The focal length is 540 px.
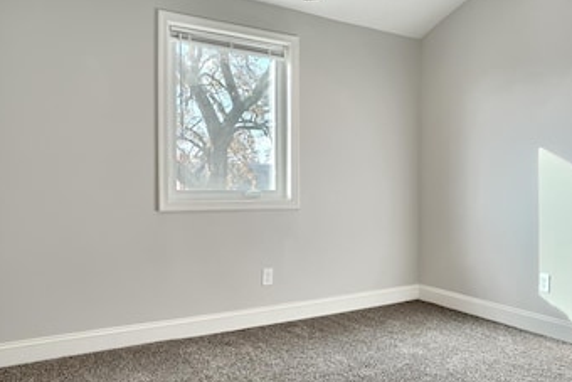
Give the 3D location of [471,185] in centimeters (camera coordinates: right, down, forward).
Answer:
(148, -4, 415)

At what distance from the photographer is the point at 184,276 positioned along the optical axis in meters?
3.74

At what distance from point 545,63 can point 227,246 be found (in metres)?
2.54

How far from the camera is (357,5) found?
13.5 ft

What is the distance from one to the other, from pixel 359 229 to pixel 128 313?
6.08 feet

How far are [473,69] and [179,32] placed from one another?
2211 millimetres

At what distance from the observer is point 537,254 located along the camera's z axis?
3608 millimetres

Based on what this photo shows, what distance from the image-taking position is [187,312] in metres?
3.75

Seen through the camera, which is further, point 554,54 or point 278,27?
point 278,27

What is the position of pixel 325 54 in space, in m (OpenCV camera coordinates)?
(0.32, -1.08, 4.27)

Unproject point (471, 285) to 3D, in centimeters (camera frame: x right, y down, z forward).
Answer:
(148, 75, 416)

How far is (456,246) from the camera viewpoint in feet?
14.1

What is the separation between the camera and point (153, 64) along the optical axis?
364 cm

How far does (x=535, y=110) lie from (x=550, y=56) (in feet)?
1.23

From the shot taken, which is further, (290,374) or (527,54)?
(527,54)

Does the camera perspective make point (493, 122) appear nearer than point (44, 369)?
No

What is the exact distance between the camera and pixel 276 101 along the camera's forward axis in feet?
13.6

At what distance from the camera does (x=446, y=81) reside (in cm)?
439

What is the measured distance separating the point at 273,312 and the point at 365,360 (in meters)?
1.06

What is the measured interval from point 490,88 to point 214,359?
273 cm

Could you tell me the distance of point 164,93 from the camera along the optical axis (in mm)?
3662
